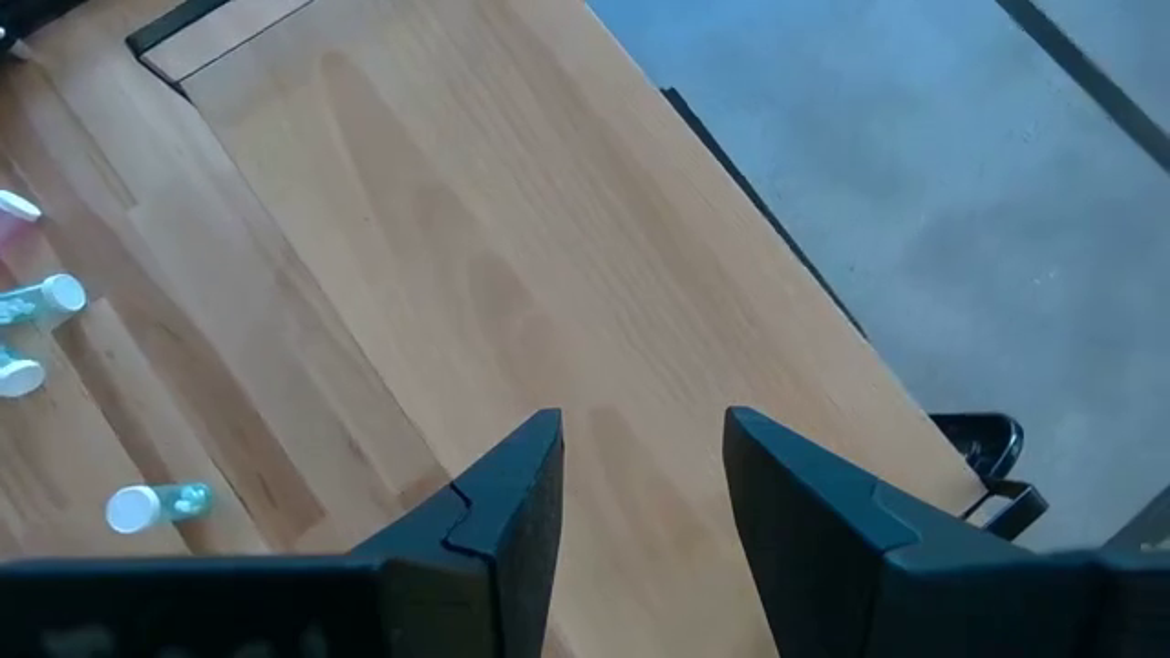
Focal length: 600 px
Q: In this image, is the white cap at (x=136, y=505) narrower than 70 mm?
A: yes
